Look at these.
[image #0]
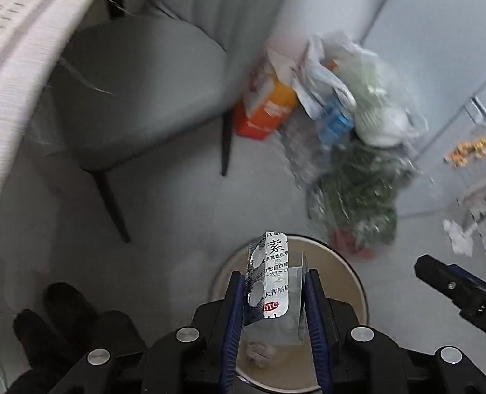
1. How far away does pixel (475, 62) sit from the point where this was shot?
Looks like 50.1 centimetres.
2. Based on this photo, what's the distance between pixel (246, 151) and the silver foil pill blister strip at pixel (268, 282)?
It's about 97.0 centimetres.
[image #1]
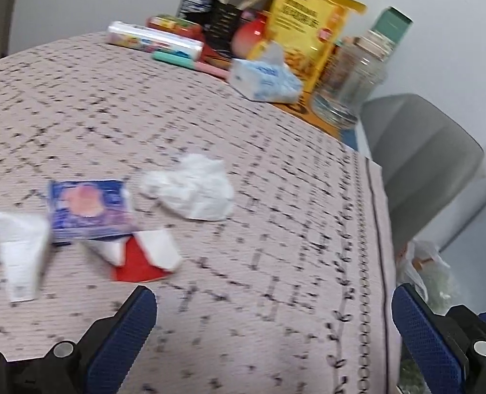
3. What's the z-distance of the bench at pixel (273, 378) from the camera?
Around 18.0 centimetres.
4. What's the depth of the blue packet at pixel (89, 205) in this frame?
20.5 centimetres or so.
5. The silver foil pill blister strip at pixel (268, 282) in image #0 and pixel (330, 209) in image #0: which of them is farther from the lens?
Pixel (330, 209) in image #0, it's more distant.
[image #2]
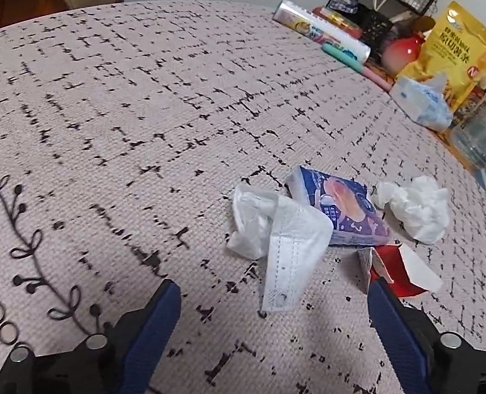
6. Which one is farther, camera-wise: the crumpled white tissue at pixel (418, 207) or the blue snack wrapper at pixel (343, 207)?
The crumpled white tissue, I'd say.
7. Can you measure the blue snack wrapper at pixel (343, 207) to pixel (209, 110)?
They're about 12.8 centimetres apart.
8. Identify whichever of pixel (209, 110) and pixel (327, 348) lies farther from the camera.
That's pixel (209, 110).
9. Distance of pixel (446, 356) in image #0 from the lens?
Approximately 5.8 centimetres.
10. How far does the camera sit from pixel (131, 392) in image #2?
It's roughly 6.3 centimetres from the lens.
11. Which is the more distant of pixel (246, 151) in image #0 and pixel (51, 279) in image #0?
Looks like pixel (246, 151) in image #0.
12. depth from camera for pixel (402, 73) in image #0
I'd say 76.3 centimetres.
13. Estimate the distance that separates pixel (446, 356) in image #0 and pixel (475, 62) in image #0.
Approximately 77.1 centimetres.
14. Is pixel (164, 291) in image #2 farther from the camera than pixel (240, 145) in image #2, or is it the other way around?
Pixel (240, 145) in image #2 is the more distant one.
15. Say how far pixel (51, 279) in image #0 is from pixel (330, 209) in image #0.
They're about 87.0 centimetres apart.
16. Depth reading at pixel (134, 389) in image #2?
That's 6.5 centimetres.
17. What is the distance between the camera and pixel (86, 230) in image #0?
The camera is 81.1 centimetres from pixel (86, 230) in image #0.
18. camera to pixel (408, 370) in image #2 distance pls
6.6 centimetres from the camera.
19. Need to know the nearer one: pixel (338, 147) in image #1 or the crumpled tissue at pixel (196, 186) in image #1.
The crumpled tissue at pixel (196, 186) in image #1 is the nearer one.
